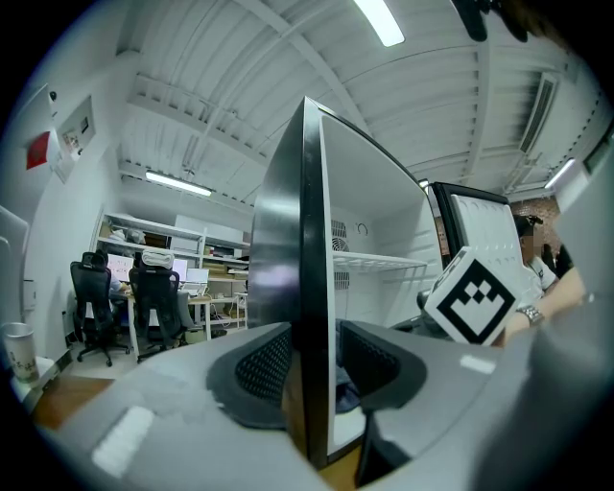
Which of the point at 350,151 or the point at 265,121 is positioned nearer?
the point at 350,151

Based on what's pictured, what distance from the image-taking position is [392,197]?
363 mm

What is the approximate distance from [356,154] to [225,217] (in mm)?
4131

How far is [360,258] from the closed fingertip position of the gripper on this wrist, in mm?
110

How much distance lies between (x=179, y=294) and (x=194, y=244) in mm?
2319

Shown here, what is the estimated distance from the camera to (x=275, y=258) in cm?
14.5

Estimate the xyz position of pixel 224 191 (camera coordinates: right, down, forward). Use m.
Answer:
(-2.014, -1.352, 2.929)

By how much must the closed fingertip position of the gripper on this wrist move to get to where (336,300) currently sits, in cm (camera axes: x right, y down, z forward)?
(5.5, 8.0, 25.6)

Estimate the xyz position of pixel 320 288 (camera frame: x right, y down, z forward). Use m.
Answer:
(0.006, 0.028, 0.103)

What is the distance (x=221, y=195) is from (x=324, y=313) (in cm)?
393.3

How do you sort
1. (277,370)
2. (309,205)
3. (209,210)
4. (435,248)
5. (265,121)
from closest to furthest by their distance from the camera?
(277,370), (309,205), (435,248), (265,121), (209,210)

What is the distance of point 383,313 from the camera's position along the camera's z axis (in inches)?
16.68

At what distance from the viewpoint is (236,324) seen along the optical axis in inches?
112.57

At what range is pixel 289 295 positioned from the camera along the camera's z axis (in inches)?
4.74

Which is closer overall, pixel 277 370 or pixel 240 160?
pixel 277 370

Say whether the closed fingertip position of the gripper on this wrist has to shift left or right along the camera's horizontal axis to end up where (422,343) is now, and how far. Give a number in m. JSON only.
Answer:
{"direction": "right", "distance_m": 0.050}

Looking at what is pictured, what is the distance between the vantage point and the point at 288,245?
0.129 m

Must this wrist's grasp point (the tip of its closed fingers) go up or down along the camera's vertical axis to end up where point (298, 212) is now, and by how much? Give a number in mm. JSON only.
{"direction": "up", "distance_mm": 83}

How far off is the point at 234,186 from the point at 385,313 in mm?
3459

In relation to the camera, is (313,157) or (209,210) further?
(209,210)

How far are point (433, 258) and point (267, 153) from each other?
258.6 centimetres

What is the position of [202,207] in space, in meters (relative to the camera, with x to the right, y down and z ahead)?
(-2.798, -1.081, 3.132)

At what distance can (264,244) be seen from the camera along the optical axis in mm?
180

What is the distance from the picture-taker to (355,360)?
86 millimetres

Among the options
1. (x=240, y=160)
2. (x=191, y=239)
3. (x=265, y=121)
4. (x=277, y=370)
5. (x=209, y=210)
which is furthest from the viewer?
(x=209, y=210)

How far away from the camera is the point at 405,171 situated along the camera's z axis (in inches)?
11.06

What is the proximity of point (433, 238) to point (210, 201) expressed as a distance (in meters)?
4.168
